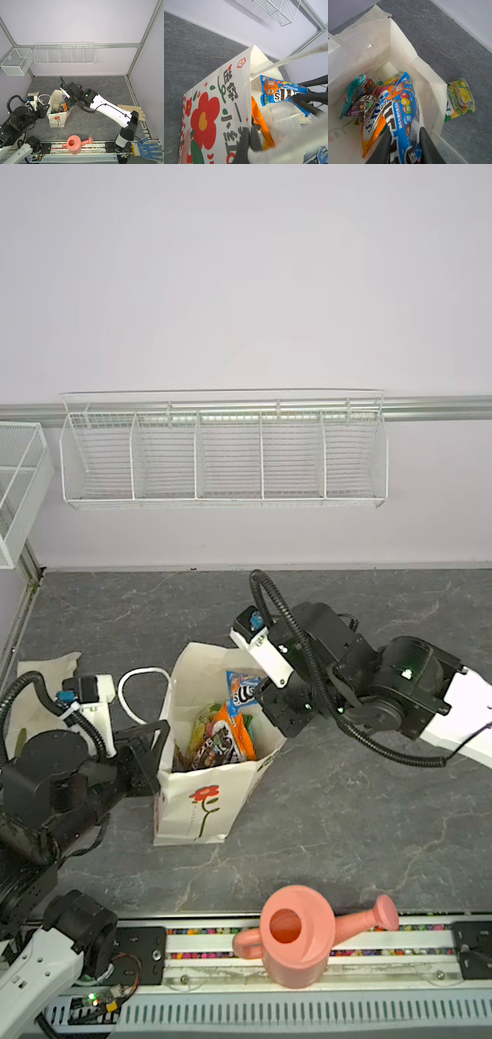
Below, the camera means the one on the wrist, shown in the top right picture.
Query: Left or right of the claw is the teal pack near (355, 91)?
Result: Left.
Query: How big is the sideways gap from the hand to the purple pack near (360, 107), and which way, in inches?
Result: 3.7 inches left.
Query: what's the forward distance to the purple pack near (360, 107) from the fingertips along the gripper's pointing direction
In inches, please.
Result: Around 3.6 inches.
